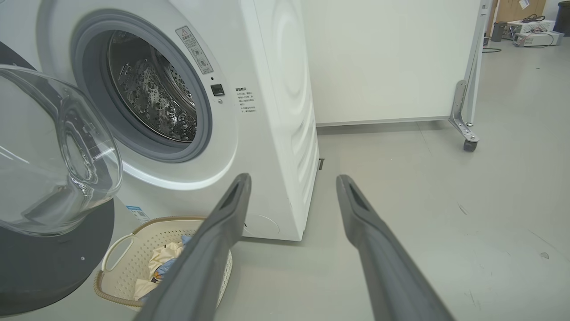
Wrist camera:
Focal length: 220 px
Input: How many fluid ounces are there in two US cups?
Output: 16 fluid ounces
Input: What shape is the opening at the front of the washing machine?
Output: The opening is round.
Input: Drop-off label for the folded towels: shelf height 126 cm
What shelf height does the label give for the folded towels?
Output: The label gives a shelf height of 126 cm.
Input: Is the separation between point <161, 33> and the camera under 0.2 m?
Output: No.
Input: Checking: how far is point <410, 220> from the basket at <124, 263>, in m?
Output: 0.784 m.
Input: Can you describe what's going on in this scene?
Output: A white front-loading washing machine stands with its door open, and a basket with some cloth in it sits on the floor below. Two gripper fingers reach in from the bottom of the view, and a white panel on a wheeled stand is in the background on a pale grey floor.
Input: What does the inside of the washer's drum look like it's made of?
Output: It looks like shiny metal, probably stainless steel.
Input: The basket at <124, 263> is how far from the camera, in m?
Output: 0.548 m.
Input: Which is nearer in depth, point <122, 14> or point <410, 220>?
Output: Point <122, 14>.
